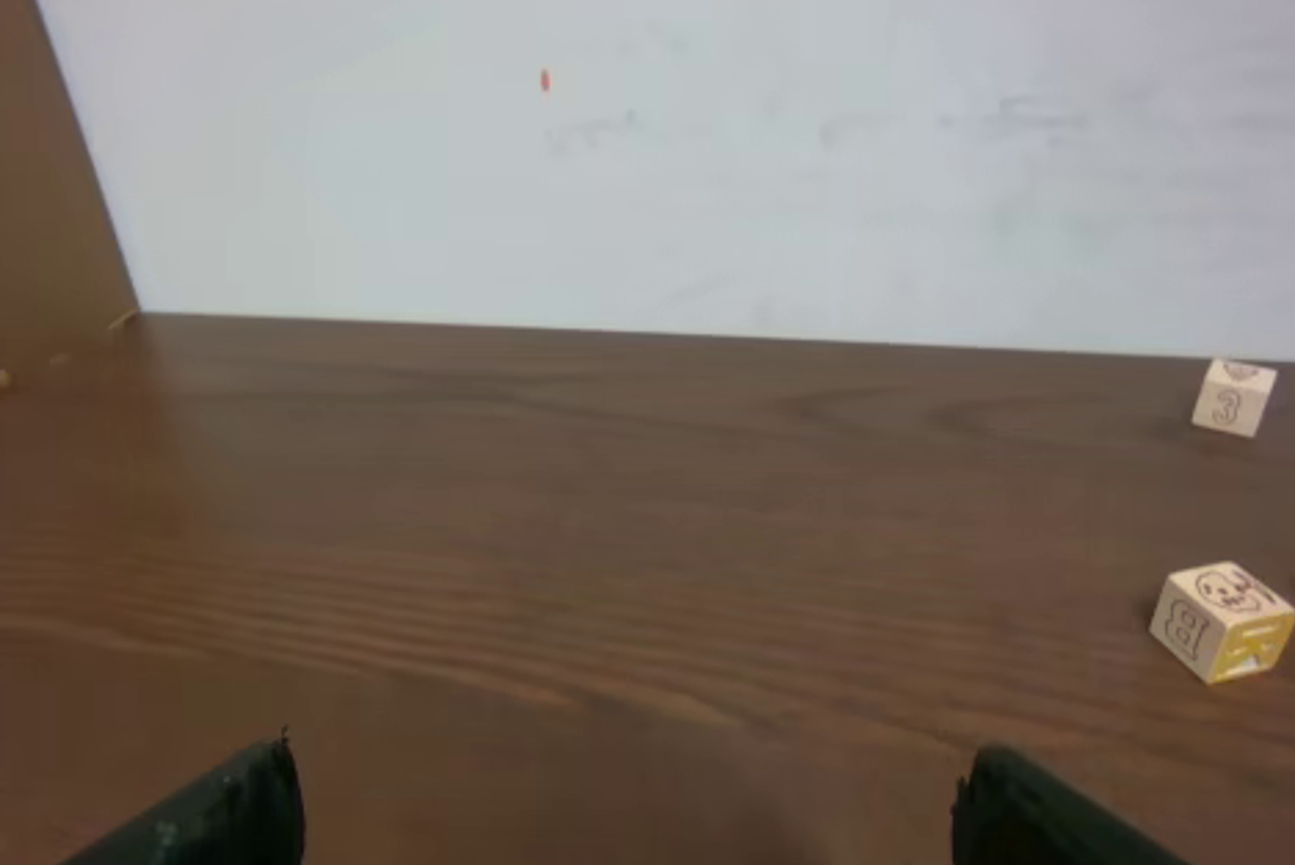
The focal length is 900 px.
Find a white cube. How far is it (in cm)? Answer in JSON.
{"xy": [1241, 385], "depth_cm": 46.5}
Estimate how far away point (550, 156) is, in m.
0.580
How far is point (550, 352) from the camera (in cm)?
61.3
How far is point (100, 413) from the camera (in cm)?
56.6
